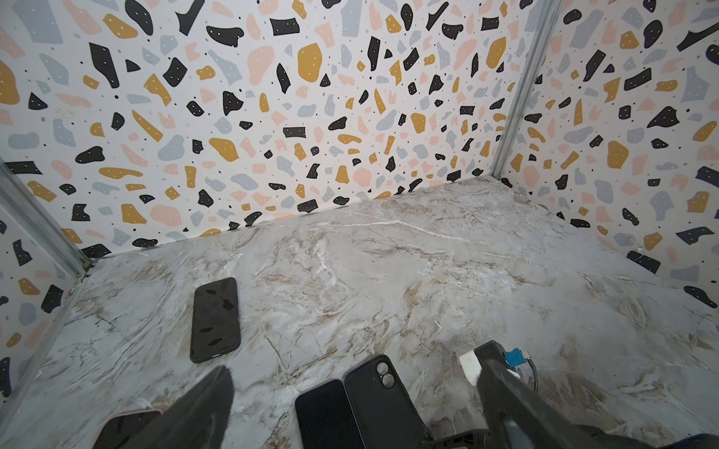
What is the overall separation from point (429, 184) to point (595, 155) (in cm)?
41.0

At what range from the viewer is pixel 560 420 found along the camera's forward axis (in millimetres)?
64

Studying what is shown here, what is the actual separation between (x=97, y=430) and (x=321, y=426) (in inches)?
11.55

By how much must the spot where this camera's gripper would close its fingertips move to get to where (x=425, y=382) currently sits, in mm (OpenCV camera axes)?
(104, 149, 276)

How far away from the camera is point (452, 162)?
32.22 inches

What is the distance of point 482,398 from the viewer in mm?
92

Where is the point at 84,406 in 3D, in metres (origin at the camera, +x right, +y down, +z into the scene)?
(-0.375, 0.219, 0.349)

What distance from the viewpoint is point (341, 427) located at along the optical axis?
0.327 m

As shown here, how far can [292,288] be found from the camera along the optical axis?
0.499m

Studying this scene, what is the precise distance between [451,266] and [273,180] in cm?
46.8

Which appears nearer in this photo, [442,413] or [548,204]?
[442,413]

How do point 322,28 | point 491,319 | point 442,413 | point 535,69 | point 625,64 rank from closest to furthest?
point 442,413 → point 491,319 → point 322,28 → point 625,64 → point 535,69

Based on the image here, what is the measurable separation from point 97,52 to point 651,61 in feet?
3.422

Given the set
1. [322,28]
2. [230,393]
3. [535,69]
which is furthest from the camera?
[535,69]

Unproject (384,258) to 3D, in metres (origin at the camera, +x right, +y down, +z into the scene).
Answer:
(0.066, 0.046, 0.560)

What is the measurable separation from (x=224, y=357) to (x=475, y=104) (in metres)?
0.842

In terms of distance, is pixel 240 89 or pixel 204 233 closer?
pixel 240 89

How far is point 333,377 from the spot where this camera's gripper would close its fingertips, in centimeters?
31.8

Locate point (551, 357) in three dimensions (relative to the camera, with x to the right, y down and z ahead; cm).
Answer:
(30.9, 17.6, 39.6)

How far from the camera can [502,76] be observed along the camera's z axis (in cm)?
71.2

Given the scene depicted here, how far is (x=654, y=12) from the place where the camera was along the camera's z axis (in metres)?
0.508

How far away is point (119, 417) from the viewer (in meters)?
0.328

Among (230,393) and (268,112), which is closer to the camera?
(230,393)

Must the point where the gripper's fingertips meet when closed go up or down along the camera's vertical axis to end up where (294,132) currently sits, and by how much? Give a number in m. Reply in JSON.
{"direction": "up", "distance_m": 0.282}

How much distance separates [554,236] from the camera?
24.24 inches

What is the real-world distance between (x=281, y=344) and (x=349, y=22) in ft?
1.964

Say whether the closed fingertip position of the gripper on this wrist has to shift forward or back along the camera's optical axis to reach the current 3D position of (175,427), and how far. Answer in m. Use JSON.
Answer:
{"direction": "back", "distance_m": 0.028}
